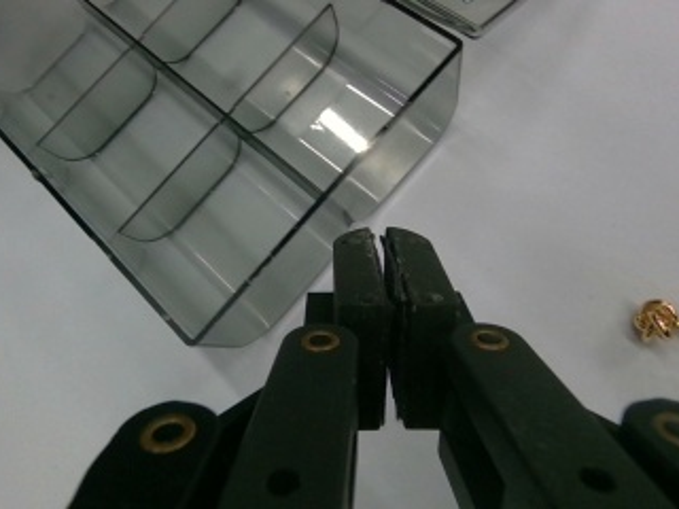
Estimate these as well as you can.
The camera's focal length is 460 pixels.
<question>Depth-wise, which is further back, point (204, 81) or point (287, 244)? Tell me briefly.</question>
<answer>point (204, 81)</answer>
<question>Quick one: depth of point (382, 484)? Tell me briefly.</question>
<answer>Roughly 0.153 metres.</answer>
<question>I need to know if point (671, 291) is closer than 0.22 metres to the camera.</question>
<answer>Yes</answer>
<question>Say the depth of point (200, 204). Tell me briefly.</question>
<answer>Around 0.195 metres.</answer>
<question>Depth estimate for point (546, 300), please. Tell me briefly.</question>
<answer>Approximately 0.156 metres.</answer>
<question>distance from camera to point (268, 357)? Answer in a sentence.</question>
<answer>I'd say 0.173 metres.</answer>
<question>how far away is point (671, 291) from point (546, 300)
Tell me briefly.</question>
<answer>Straight line: 0.039 metres.</answer>
